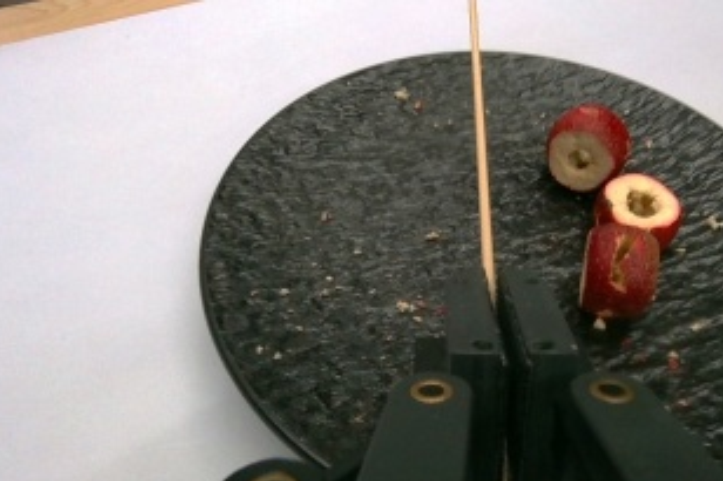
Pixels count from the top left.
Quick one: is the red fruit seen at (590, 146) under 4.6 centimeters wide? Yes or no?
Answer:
yes
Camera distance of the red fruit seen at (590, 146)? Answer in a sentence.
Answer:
The red fruit seen at (590, 146) is at a depth of 18.7 centimeters.
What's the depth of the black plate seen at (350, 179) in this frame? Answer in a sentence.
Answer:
The black plate seen at (350, 179) sits 19.5 centimeters from the camera.
